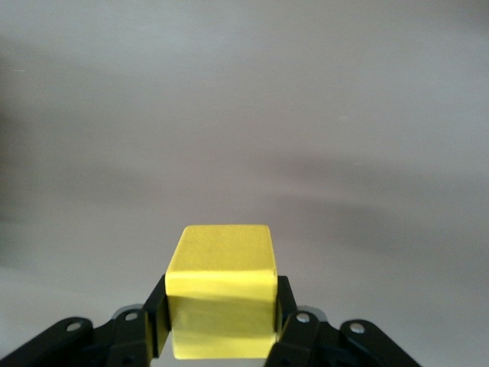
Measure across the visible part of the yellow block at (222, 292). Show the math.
True size ≈ 5.0 cm
Edge pixels: (166, 292), (276, 292)
Size in the image = 276 - 166 = 110 px
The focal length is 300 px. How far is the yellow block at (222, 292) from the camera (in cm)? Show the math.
Distance = focal length * true size / size in the image = 300 * 5.0 / 110 = 13.6 cm
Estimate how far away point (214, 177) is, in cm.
44.1
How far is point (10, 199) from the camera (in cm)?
47.7
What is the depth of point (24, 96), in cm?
42.3
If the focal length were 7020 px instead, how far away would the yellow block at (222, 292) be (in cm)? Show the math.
Distance = focal length * true size / size in the image = 7020 * 5.0 / 110 = 319.1 cm
